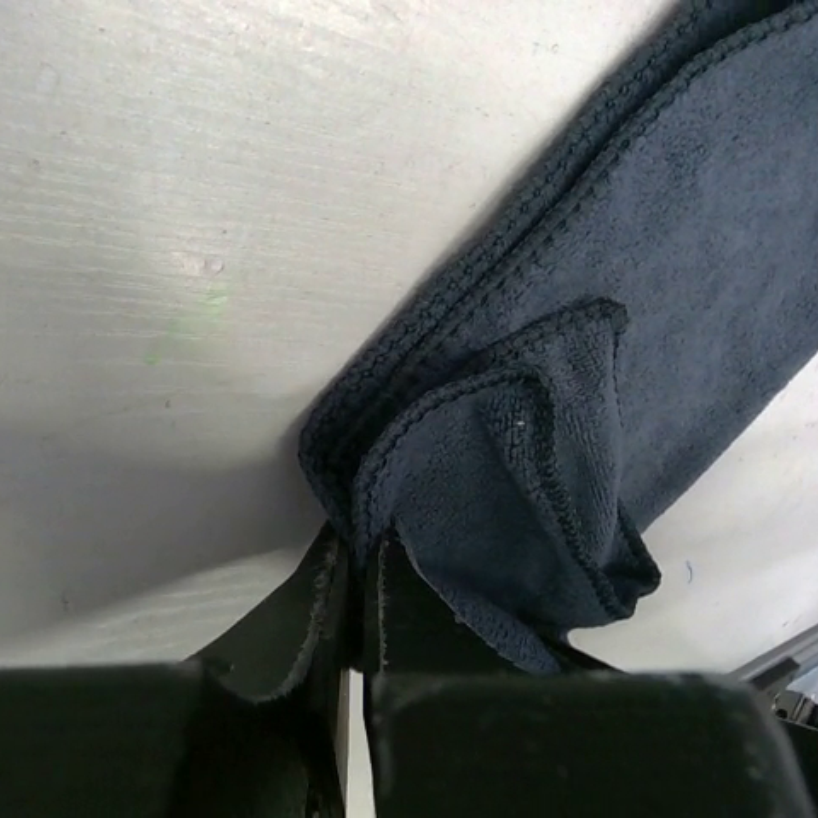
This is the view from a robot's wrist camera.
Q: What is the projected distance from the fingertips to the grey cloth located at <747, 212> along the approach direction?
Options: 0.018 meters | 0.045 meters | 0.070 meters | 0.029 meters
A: 0.070 meters
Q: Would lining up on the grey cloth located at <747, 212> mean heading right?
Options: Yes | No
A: Yes
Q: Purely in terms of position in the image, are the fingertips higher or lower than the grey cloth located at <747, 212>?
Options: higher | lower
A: lower
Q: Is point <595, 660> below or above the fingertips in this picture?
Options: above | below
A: below
